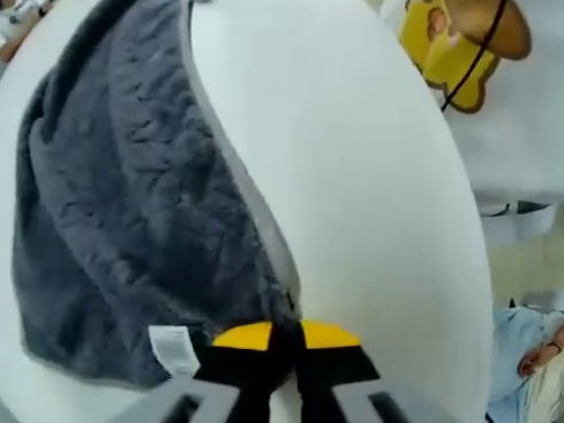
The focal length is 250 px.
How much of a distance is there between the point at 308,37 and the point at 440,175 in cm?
14.7

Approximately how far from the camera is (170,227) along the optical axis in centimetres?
12.8

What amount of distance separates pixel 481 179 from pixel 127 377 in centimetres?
41.5

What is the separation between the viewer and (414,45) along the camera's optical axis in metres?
0.234

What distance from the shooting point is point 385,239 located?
130mm

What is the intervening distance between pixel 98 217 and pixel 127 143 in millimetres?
57

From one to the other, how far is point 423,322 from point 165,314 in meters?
0.154

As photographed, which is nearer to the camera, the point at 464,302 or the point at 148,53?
the point at 464,302

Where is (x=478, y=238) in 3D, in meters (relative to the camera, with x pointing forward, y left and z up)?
(0.124, -0.132, -0.018)

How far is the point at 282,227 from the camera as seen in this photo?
0.445 ft

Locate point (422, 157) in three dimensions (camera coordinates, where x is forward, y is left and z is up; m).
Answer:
(0.136, -0.091, 0.035)

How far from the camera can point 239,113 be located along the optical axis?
15.0cm

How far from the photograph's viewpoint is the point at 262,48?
0.525 feet

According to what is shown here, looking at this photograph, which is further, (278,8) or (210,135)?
(278,8)

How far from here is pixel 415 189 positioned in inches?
5.24

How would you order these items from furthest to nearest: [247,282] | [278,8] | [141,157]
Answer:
[278,8], [141,157], [247,282]

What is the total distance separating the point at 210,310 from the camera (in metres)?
0.116

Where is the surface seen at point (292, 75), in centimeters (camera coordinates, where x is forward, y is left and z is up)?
(15.3, -0.6, 9.6)

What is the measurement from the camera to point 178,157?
0.438ft

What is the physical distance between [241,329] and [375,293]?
7.6 cm

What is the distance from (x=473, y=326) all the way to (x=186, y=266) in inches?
7.42

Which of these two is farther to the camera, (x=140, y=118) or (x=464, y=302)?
(x=140, y=118)

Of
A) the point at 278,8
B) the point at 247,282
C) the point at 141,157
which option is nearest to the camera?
the point at 247,282
